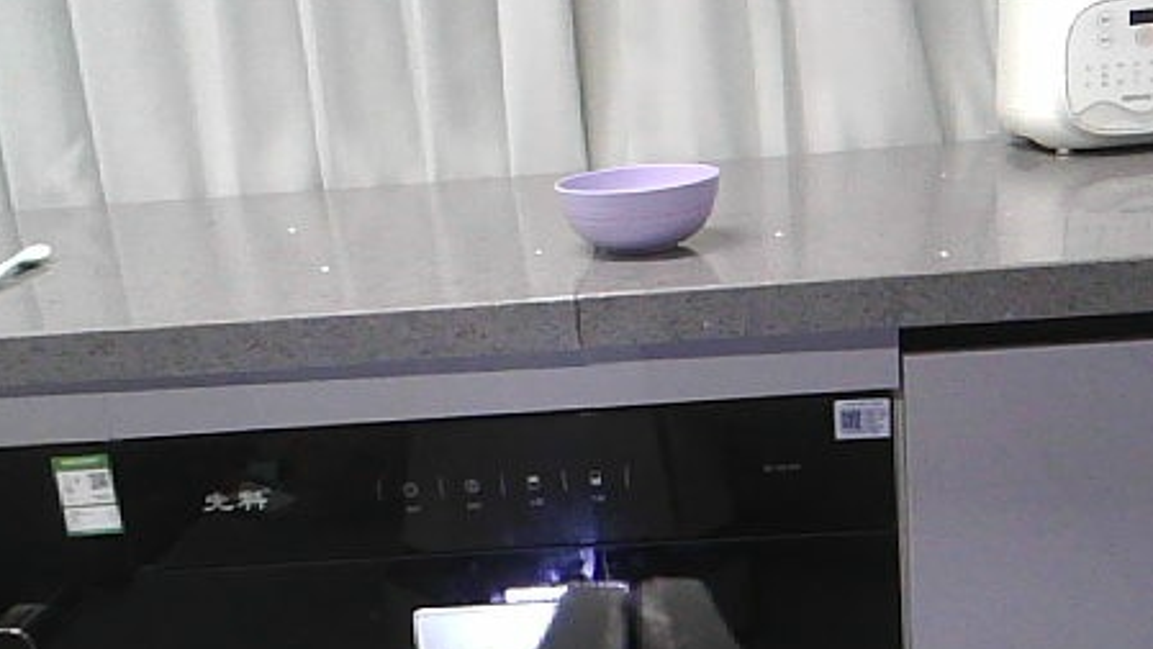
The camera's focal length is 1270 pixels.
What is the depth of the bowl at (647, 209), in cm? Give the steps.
Actual size ≈ 11.4 cm
Opposite edges: (563, 209), (710, 209)
Apparent size = 710 - 563 = 147 px
Depth = focal length × actual size / apparent size = 1270 × 11.4 / 147 = 98.5 cm
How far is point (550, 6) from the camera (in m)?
1.453
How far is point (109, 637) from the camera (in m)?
1.015
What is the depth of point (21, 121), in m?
1.551
